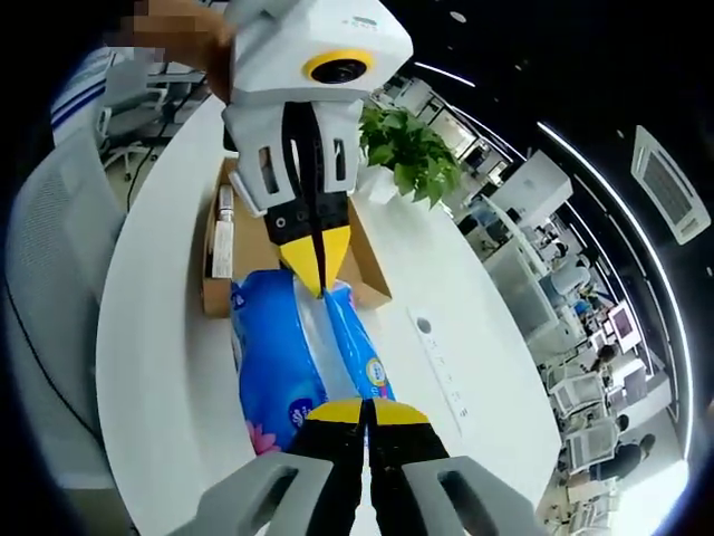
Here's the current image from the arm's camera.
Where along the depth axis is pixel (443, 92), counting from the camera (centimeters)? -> 437.4 centimeters
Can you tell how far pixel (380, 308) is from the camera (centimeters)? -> 46.1 centimeters
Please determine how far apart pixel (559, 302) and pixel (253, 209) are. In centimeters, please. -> 283.9 centimeters
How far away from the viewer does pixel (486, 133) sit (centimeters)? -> 461.4 centimeters
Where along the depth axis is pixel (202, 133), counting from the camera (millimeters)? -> 471 millimeters
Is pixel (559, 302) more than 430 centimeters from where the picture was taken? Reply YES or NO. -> NO
